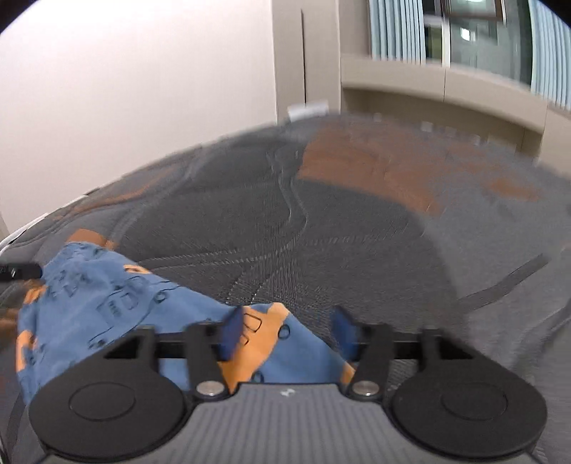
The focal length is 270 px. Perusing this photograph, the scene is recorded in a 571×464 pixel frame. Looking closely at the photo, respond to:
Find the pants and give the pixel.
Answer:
(107, 307)

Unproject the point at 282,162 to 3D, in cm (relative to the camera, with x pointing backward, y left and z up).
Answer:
(-52.6, 1.7, 17.9)

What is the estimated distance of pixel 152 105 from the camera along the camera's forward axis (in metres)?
1.09

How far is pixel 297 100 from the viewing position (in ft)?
5.48

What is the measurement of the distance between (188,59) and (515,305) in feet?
5.32

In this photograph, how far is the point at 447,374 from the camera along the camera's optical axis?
0.180ft

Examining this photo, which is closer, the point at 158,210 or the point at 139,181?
the point at 158,210

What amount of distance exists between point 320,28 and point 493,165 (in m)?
1.47

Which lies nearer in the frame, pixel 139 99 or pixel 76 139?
pixel 76 139

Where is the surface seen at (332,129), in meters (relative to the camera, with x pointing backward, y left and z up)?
(-0.774, -0.133, 0.380)

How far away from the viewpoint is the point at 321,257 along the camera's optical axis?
0.905 ft

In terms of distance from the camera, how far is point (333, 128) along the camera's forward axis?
78.5 centimetres

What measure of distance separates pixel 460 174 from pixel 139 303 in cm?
60.5

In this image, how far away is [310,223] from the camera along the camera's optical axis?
33.0 cm

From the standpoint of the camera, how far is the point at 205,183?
0.46m

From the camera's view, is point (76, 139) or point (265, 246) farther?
point (76, 139)

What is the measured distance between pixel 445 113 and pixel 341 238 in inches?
63.87

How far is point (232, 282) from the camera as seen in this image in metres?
0.25
